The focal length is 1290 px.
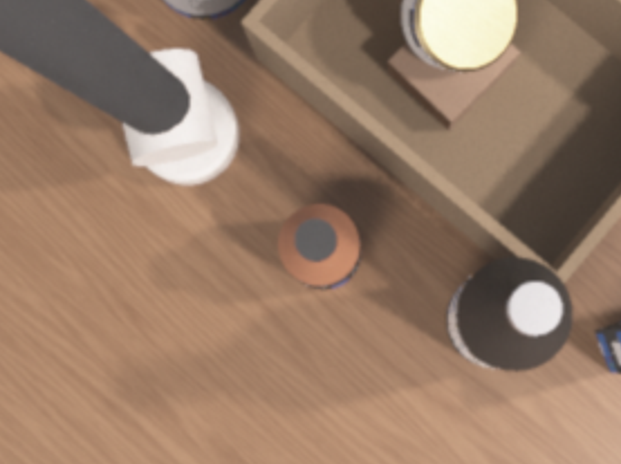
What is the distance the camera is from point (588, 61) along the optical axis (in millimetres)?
1043

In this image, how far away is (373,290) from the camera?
1.039 metres

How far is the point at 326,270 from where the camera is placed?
93.5 cm

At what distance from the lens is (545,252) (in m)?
1.031

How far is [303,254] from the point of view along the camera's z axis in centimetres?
91.0

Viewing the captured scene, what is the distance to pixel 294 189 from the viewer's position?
1050 mm

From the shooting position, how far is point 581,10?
100.7 cm

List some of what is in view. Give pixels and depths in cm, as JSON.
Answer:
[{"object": "bottle", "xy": [319, 247], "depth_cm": 91.0}]

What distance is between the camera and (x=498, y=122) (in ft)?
3.420
